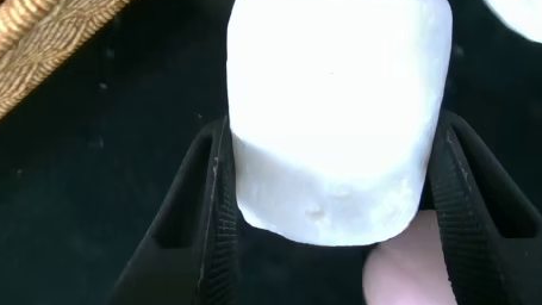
### Determine whether the white soap bar at (335,110) or pixel (60,38) is closer to the camera.
the white soap bar at (335,110)

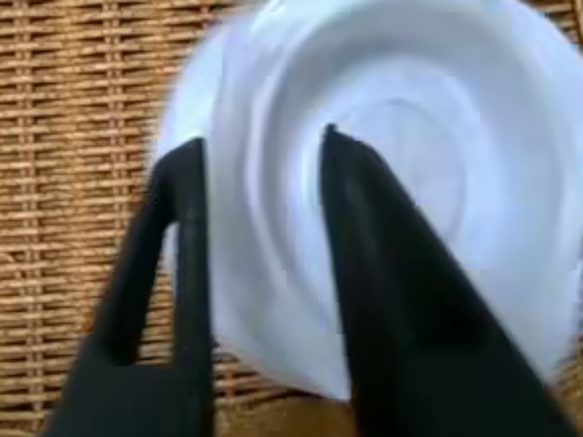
### Determine whether pixel (5,337) or the flat white disc at (462,81) is closer to the camera.
the flat white disc at (462,81)

